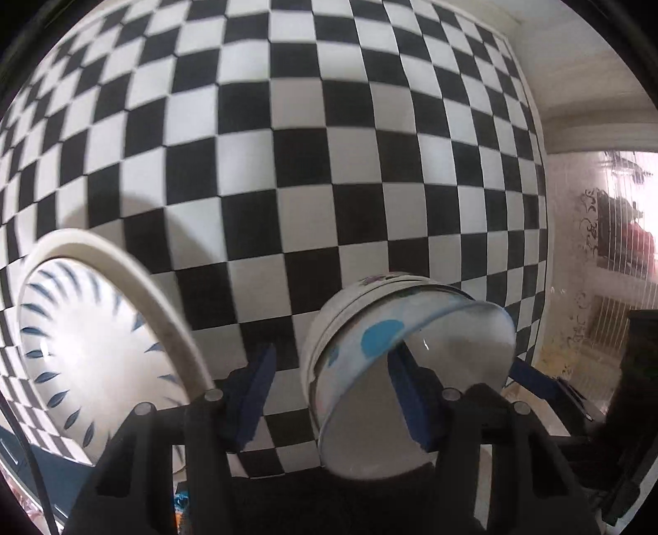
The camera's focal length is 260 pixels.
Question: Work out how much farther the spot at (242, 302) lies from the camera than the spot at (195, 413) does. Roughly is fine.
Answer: It's 119 mm farther away.

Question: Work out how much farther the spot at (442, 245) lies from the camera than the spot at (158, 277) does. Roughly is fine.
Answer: It's 56 mm farther away.

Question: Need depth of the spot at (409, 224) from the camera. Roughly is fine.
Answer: About 202 mm.

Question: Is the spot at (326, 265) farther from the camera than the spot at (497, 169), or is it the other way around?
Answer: The spot at (497, 169) is further away.

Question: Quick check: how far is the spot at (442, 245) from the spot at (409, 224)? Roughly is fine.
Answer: Looks like 42 mm.

